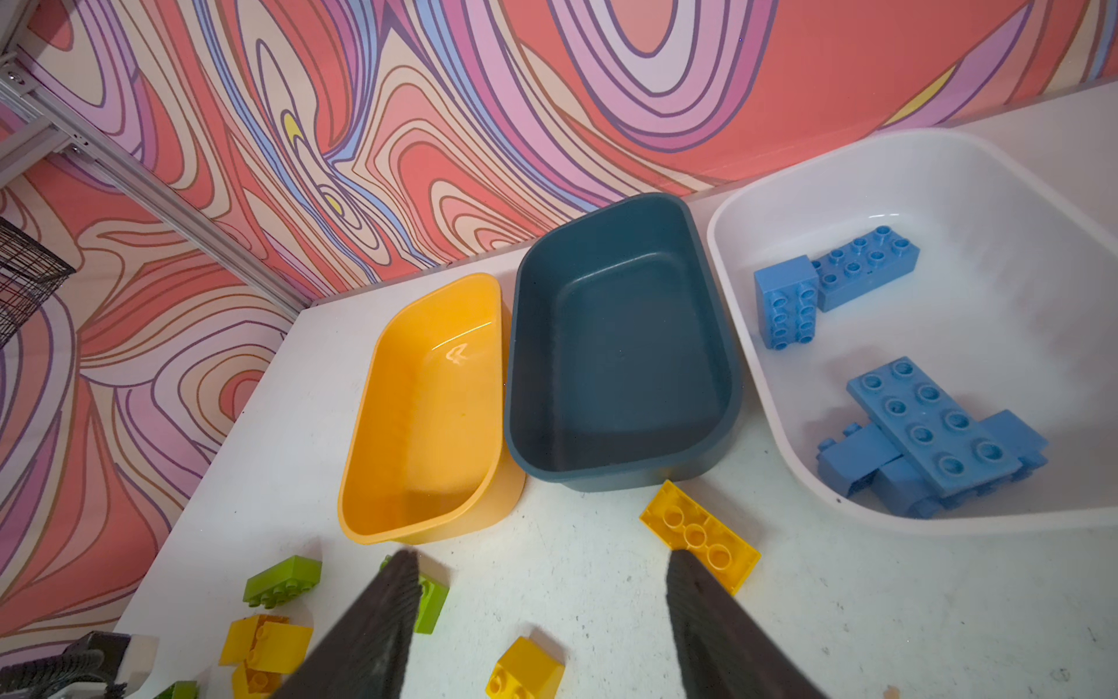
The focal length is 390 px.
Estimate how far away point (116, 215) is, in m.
0.591
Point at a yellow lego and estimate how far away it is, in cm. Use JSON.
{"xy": [677, 518], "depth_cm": 24.9}
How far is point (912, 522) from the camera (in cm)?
16.6
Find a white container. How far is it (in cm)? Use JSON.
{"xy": [999, 304], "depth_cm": 24.3}
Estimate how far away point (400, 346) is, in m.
0.458
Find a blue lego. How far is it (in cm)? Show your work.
Position in the image: (879, 256)
Endpoints: (851, 241), (874, 288)
Span in the image = sqrt((874 - 851)^2 + (288 - 241)^2) = 52 px
Actual span: about 3.5 cm
Depth = focal length * actual span / span in the image = 390 * 3.5 / 52 = 26.2 cm
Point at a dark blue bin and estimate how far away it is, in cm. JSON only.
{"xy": [623, 401], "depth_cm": 32.9}
